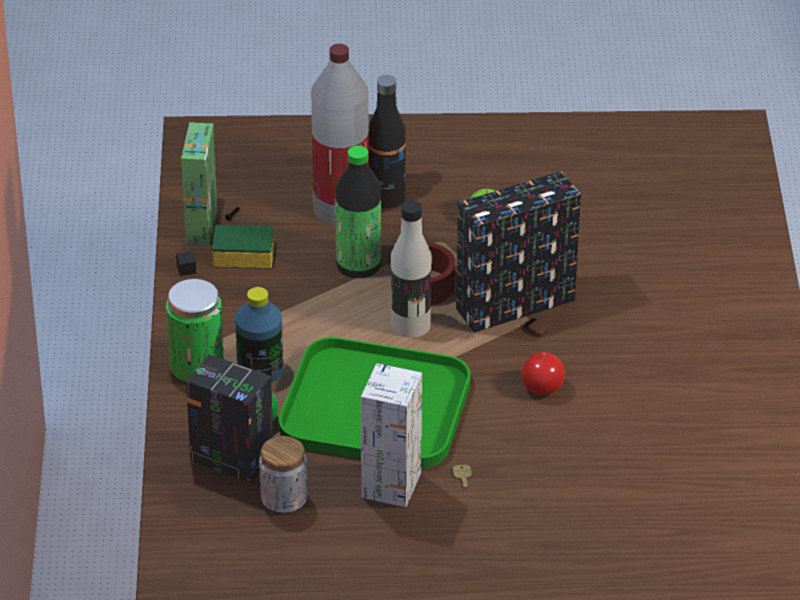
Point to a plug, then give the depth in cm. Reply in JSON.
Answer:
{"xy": [537, 327], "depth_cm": 457.2}

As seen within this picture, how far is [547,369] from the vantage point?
14.556 ft

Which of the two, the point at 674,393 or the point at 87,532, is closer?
the point at 674,393

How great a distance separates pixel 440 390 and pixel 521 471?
0.204 metres

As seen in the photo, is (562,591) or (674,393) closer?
(562,591)

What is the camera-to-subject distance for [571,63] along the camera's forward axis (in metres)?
6.298

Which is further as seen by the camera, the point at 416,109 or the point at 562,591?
the point at 416,109

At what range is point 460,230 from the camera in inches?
177.45

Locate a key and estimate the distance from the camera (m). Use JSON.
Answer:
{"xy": [462, 473], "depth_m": 4.344}

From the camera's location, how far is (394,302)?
454.1 centimetres

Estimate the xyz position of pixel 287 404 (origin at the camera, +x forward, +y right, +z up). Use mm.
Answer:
(4433, -165, -153)

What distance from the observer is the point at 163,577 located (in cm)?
419.1

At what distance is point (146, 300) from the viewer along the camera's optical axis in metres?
5.723

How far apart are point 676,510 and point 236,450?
0.631 metres

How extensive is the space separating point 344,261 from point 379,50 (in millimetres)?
1732

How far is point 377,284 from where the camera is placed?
4.664 m

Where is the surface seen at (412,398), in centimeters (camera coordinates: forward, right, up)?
(419.3, 1.7, -13.7)

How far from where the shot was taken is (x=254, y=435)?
4.285 meters

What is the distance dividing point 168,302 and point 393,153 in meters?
0.510
